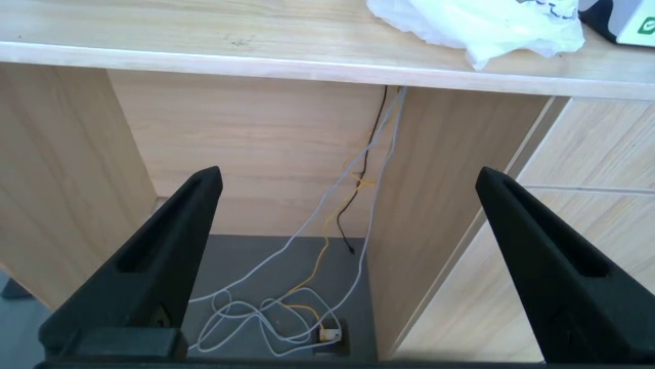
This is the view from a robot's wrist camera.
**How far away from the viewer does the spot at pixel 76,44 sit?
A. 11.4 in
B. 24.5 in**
A. 11.4 in

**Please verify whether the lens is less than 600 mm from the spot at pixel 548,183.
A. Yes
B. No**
A. Yes

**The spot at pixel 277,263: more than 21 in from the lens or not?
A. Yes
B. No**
A. Yes

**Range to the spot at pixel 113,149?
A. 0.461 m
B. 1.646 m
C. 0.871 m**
C. 0.871 m

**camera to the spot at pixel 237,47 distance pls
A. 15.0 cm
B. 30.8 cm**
B. 30.8 cm

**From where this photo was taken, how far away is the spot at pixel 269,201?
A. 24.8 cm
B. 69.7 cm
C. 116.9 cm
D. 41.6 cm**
C. 116.9 cm

